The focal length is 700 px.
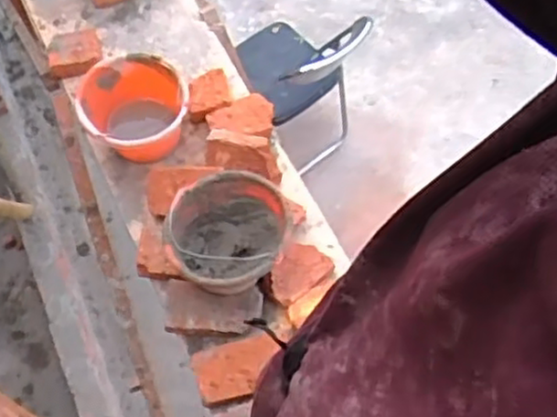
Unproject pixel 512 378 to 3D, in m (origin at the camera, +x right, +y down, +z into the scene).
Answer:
(0.071, 0.052, 0.219)

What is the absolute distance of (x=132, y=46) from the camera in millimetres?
1764

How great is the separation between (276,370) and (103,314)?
2.31m

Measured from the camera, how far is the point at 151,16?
1.77 m

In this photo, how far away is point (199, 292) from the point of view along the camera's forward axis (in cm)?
141.3

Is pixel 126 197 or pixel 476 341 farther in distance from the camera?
pixel 126 197

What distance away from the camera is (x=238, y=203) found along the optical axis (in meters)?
1.41

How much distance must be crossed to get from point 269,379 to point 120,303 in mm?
1288

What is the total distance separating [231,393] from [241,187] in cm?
40.3

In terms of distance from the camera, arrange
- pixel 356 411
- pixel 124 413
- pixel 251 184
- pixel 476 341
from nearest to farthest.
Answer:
1. pixel 476 341
2. pixel 356 411
3. pixel 251 184
4. pixel 124 413

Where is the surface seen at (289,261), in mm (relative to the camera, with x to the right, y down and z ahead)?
(22, 113, 1474)

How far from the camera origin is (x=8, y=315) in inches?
105.12

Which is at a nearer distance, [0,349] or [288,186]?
[288,186]

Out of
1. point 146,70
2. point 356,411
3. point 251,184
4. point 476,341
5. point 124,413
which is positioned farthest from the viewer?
point 124,413

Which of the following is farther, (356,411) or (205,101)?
(205,101)

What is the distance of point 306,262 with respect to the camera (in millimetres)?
1468

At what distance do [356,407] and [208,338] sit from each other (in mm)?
1131

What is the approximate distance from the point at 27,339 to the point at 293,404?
251.1 centimetres

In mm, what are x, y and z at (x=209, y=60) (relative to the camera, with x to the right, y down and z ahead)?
(-172, -367, 1749)

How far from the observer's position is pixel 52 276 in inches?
100.97

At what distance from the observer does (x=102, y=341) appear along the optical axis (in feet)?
8.43

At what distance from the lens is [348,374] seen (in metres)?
0.34

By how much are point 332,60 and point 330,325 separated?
6.826ft
